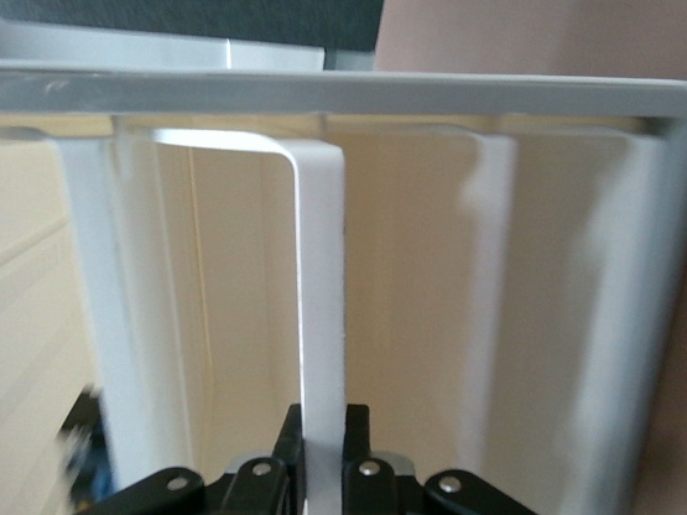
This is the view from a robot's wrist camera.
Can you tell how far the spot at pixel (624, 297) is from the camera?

The spot at pixel (624, 297) sits about 20.1 cm away.

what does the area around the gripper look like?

it's a close-up of a pale, cream-coloured bin or rack with white dividers and a grey rim.

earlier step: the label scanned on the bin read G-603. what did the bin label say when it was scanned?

it said G-603.

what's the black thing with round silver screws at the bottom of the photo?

it looks like the robot's own gripper, with black jaws.

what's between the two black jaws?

the edge of a white upright panel is between them.

